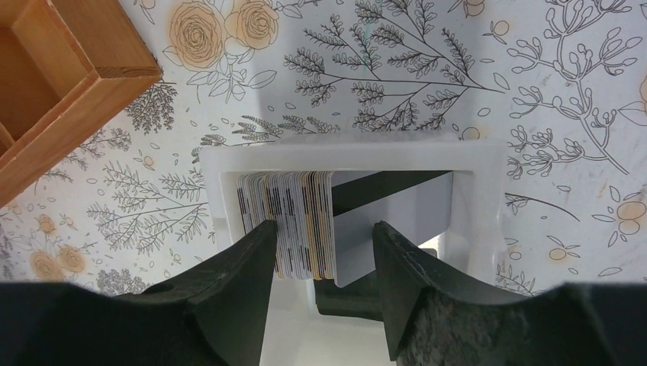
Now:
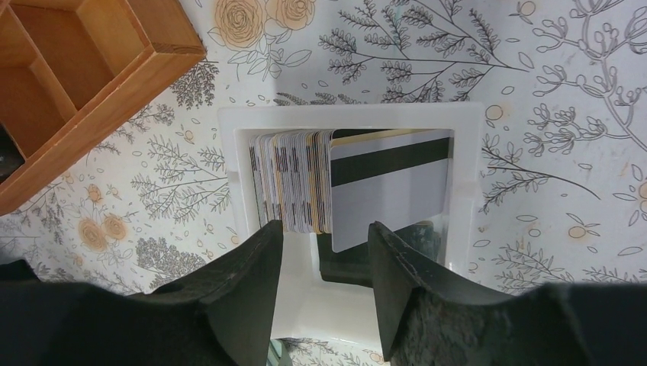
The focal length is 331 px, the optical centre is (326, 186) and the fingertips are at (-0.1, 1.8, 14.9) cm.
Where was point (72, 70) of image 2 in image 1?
[6, 95]
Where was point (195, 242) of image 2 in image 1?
[162, 272]
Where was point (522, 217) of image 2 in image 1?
[503, 240]
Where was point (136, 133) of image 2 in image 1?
[90, 160]
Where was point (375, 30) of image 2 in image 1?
[344, 50]
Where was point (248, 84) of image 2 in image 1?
[210, 106]
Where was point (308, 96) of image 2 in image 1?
[275, 119]
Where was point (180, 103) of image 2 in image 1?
[136, 127]
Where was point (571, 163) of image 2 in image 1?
[550, 185]
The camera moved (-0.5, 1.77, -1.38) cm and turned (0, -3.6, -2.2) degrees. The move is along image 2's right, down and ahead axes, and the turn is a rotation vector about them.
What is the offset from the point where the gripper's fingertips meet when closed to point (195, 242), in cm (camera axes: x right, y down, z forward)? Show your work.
In image 1: (162, 272)
Lens distortion: small
With the camera's turn undone = (162, 272) rotated by (0, 3.6, 2.2) degrees = (184, 264)
Disparity in y = 264 - 242 = 22 px
Pixels from centre = 264 - 186 = 78 px
Depth = (focal length × move down - pixels from centre × move ahead) / disparity = (331 × 1.77 - 78 × (-1.38)) / 22 = (585.87 - (-107.64)) / 22 = 693.51 / 22 = 31.5 cm
Right of the camera = (x - centre x) × depth / focal length = (195 - 326) × 31.5 / 331 = -12.5 cm
Down from the camera = (y - centre y) × depth / focal length = (242 - 186) × 31.5 / 331 = 5.3 cm
From the fingertips = (right, down, depth) - fingertips = (-12.5, 5.3, 31.5) - (-0.1, 1.8, 14.9) = (-12.4, 3.5, 16.6) cm
Between the fingers? no
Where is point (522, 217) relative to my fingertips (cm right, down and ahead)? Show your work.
In image 1: (503, 240)
Lens distortion: small
With the camera's turn undone = (503, 240) rotated by (0, 3.6, 2.2) degrees = (528, 249)
Disparity in y = 249 - 217 = 32 px
Pixels from centre = 249 - 186 = 63 px
Depth = (focal length × move down - pixels from centre × move ahead) / disparity = (331 × 1.77 - 63 × (-1.38)) / 32 = (585.87 - (-86.94)) / 32 = 672.81 / 32 = 21.0 cm
Right of the camera = (x - centre x) × depth / focal length = (522 - 326) × 21.0 / 331 = 12.4 cm
Down from the camera = (y - centre y) × depth / focal length = (217 - 186) × 21.0 / 331 = 2.0 cm
From the fingertips = (right, down, depth) - fingertips = (12.4, 2.0, 21.0) - (-0.1, 1.8, 14.9) = (12.5, 0.2, 6.1) cm
Between the fingers? no
